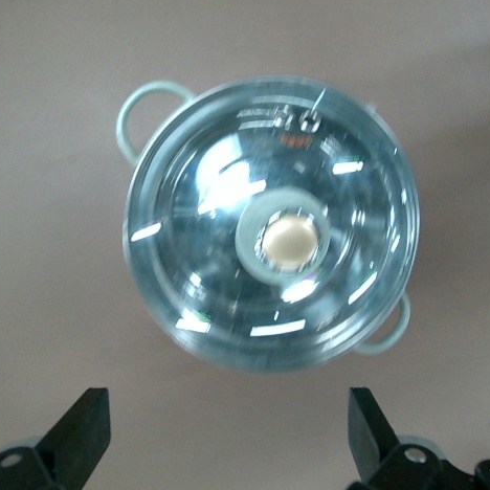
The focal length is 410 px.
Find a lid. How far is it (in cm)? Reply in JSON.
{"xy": [271, 223], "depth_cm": 28.2}
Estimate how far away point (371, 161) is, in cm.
33.8
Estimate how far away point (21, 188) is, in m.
0.426
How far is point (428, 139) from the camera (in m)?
0.470
